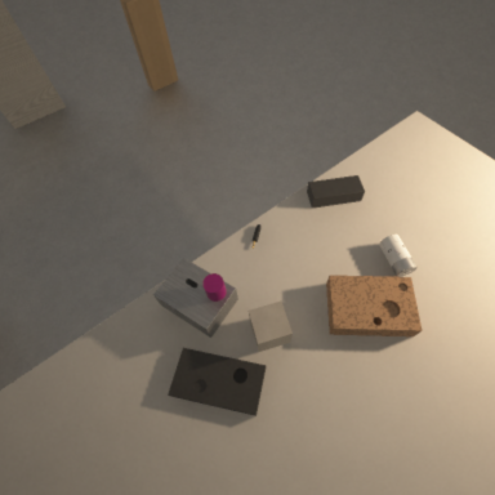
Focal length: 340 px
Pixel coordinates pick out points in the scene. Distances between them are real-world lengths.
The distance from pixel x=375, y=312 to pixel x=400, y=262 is 0.095 m.
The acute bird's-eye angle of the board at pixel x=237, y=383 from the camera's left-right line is 13°.
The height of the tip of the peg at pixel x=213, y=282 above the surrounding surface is 0.033 m.
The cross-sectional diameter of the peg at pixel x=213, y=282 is 0.028 m.
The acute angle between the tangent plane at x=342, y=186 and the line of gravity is 90°.
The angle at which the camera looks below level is 60°.
